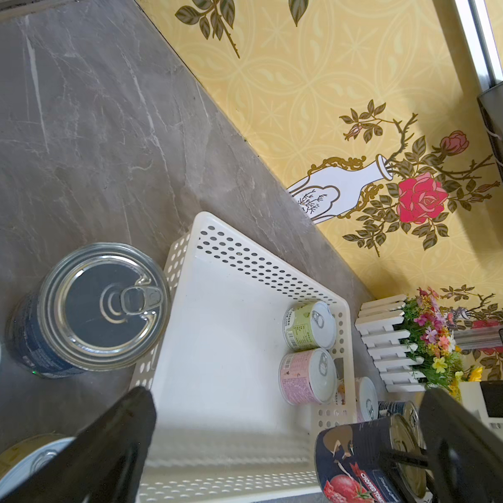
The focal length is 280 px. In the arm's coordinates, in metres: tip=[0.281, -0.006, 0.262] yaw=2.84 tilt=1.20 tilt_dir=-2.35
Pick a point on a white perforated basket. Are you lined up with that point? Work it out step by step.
White perforated basket: at (231, 447)
Spot straight below the gripper: (56, 407)
Error right in the picture: about 0.198 m
Error up in the picture: about -0.041 m
Picture right, in the arm's axes = (cos(yaw), sin(yaw)) = (cos(2.84), sin(2.84)) = (-0.955, 0.297)
Picture up, in the arm's axes = (-sin(yaw), cos(yaw)) = (-0.297, -0.955)
Move = error right * picture right + error up * picture up = 0.198 * (-0.955, 0.297) + (-0.041) * (-0.297, -0.955) = (-0.177, 0.098) m
New position = tip + move = (0.281, -0.006) + (-0.177, 0.098) = (0.104, 0.092) m
Distance to move = sqrt((-0.177)^2 + 0.098^2) = 0.202 m
Lined up (within 0.02 m)? 0.202 >= 0.02, so no
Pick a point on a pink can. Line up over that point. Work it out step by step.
Pink can: at (307, 372)
Spot straight below the gripper: (56, 407)
Error right in the picture: about 0.297 m
Error up in the picture: about 0.045 m
Picture right, in the arm's axes = (cos(yaw), sin(yaw)) = (cos(2.84), sin(2.84)) = (-0.955, 0.297)
Picture up, in the arm's axes = (-sin(yaw), cos(yaw)) = (-0.297, -0.955)
Move = error right * picture right + error up * picture up = 0.297 * (-0.955, 0.297) + 0.045 * (-0.297, -0.955) = (-0.297, 0.045) m
New position = tip + move = (0.281, -0.006) + (-0.297, 0.045) = (-0.016, 0.039) m
Distance to move = sqrt((-0.297)^2 + 0.045^2) = 0.300 m
Lined up before moving (within 0.02 m)? 0.300 >= 0.02, so no
